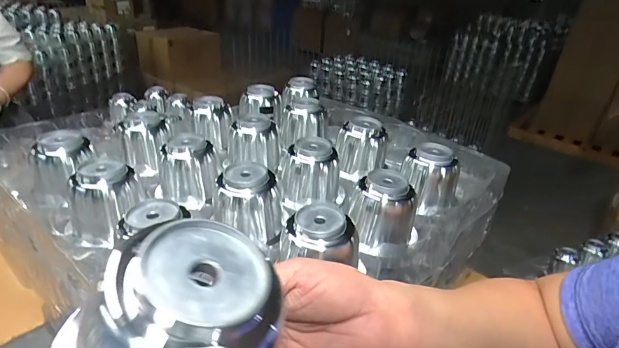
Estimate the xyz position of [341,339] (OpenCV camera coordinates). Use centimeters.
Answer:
(1.6, 8.4, 20.0)

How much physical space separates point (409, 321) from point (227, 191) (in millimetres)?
236

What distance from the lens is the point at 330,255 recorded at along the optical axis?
1.121 feet

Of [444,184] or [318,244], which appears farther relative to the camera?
[444,184]

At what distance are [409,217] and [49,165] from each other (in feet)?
1.382

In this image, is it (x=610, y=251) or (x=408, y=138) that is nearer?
(x=408, y=138)

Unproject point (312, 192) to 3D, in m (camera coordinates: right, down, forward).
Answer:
(0.004, 0.023, 0.494)

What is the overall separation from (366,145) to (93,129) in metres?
0.845

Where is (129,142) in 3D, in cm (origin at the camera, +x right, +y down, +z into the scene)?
(-24.5, -4.3, 54.2)

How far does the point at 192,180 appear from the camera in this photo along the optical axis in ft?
1.585

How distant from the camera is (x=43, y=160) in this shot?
1.520 ft

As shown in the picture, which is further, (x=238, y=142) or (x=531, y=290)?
(x=238, y=142)

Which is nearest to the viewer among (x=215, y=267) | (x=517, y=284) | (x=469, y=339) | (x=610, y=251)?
(x=215, y=267)

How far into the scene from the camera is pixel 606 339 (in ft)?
0.807

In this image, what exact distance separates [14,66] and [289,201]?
4.056ft

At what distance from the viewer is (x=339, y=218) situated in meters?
0.360

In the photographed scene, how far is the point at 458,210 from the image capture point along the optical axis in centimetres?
50.7

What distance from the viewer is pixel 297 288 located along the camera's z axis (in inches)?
8.26

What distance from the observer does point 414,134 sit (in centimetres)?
72.8

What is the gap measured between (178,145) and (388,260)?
0.906 ft

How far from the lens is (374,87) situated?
2852mm

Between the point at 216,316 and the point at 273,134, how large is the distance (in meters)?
0.452

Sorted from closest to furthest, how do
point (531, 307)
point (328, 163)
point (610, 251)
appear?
point (531, 307)
point (328, 163)
point (610, 251)
